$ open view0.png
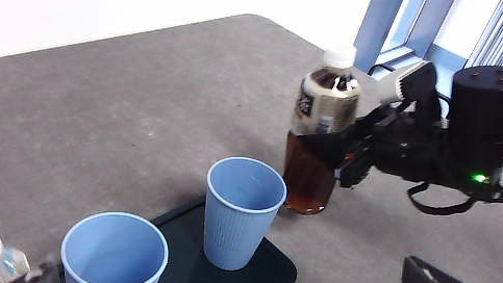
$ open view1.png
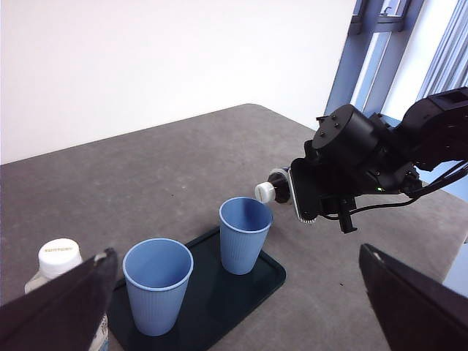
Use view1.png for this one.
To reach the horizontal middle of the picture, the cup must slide right.
